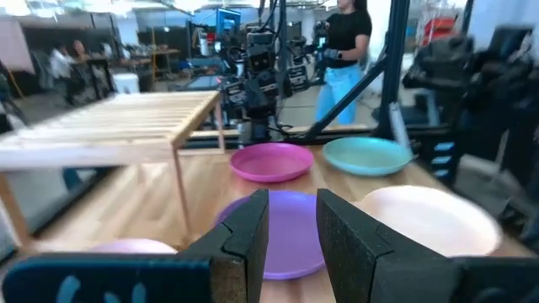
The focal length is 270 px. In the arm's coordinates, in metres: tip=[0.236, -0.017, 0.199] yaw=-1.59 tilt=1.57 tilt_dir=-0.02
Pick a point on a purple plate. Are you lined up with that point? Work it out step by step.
Purple plate: pixel (290, 244)
Spot straight below the gripper: below the image
Gap right in the image: about 0.003 m
Gap up in the image: about 0.239 m
Image right, in the arm's axes = (cos(yaw), sin(yaw)) = (cos(-1.59), sin(-1.59)) = (-0.019, -1.000)
Image up, in the arm's axes = (-sin(yaw), cos(yaw)) = (1.000, -0.019)
Move = gap right * image right + gap up * image up = 0.003 * (-0.019, -1.000) + 0.239 * (1.000, -0.019) = (0.239, -0.008) m
Goal = tip + move = (0.236, -0.017) + (0.239, -0.008) = (0.475, -0.025) m
Length of the move = sqrt(0.239^2 + (-0.008)^2) = 0.239 m
Lined up (within 0.02 m)? 0.239 >= 0.02, so no
